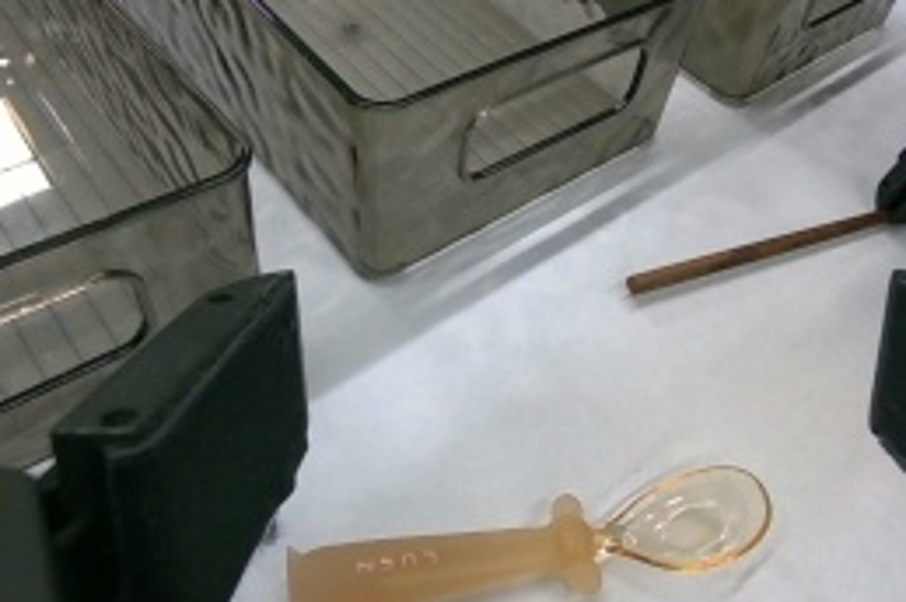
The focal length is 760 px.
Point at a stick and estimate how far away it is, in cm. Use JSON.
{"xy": [725, 260], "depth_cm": 28.2}
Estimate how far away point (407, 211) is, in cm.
23.9
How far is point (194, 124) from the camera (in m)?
0.202
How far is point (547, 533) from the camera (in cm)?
20.4
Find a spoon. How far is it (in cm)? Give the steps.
Location: (694, 519)
Endpoints: (291, 601), (767, 506)
Size in the image = √((767 − 291)² + (601 − 506)²) = 485 px
True size ≈ 13.5 cm
Distance = focal length × true size ÷ size in the image = 760 × 13.5 ÷ 485 = 21.2 cm
